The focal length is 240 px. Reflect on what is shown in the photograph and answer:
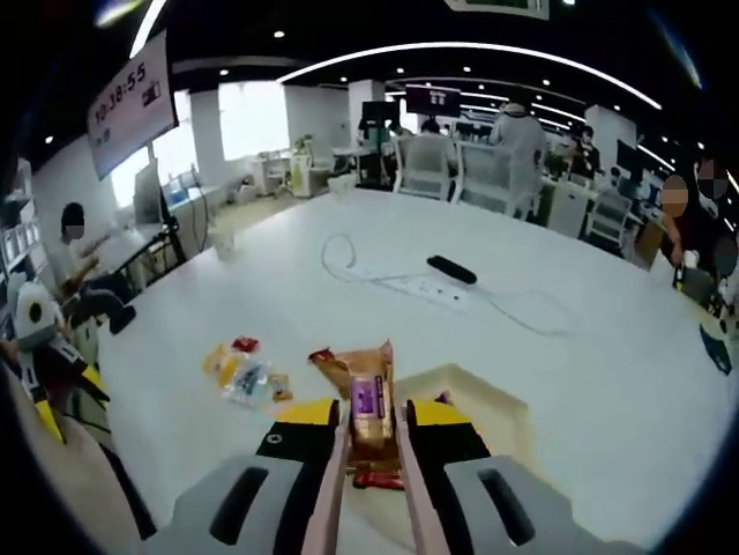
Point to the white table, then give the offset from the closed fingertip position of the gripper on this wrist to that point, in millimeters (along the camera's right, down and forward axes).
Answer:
[554, 359], offset (273, 59, 166)

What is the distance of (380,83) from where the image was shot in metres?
4.70

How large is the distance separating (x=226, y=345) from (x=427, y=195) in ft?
6.25

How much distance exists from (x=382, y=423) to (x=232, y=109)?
5581 mm

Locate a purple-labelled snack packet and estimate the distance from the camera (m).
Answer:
(370, 399), 0.115 m

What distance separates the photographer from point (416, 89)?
6.500 feet

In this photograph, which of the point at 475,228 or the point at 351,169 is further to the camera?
the point at 351,169

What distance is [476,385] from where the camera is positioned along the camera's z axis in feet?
0.84

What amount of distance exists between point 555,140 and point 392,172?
3917 millimetres

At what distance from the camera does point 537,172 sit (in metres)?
1.49

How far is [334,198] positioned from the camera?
981 mm

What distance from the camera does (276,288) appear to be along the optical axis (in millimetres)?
467

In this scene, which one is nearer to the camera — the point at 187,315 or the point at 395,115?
the point at 187,315

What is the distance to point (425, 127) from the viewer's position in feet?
6.06

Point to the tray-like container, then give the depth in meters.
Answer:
[485, 399], 0.246 meters

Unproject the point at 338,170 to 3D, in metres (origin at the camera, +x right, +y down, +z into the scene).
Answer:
(-0.527, -1.773, 3.440)

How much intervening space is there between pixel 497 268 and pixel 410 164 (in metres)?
1.72

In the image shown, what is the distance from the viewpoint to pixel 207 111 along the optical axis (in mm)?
2932

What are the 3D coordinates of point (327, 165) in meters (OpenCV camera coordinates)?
(-0.704, -1.841, 3.390)

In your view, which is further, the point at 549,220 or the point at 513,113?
the point at 549,220
